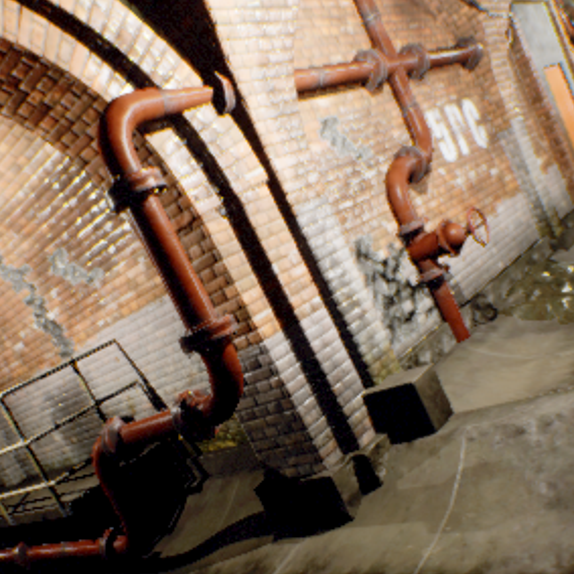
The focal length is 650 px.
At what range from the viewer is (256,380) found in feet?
16.2

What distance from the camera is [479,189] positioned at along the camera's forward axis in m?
8.19

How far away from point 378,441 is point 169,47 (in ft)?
10.6

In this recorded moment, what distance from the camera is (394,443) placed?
5030 millimetres

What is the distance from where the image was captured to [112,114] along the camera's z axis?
4171 millimetres

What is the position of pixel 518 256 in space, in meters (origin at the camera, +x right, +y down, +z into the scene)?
(2.88, -0.31, 8.39)

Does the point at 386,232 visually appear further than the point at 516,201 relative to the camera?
No

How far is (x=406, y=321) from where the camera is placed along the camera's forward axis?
613 cm

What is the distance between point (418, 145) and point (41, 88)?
4.01m

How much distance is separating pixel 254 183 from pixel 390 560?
112 inches

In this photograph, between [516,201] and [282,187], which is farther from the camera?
[516,201]

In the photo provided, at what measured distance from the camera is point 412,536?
409cm

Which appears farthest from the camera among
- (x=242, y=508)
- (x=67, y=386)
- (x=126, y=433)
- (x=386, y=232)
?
(x=67, y=386)

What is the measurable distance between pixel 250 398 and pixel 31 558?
3904mm

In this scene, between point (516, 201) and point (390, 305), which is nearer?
point (390, 305)

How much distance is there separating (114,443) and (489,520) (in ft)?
9.49

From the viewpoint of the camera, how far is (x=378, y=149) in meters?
6.74

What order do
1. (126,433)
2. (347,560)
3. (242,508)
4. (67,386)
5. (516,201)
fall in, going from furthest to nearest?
1. (516,201)
2. (67,386)
3. (242,508)
4. (126,433)
5. (347,560)

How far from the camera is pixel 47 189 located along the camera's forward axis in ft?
20.6

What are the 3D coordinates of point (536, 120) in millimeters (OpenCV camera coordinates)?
(3715, -2381, 10396)

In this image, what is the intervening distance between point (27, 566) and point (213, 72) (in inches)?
225

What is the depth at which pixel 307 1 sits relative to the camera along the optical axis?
663 cm

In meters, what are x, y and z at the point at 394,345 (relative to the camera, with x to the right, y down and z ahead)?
(0.96, 0.57, 5.87)
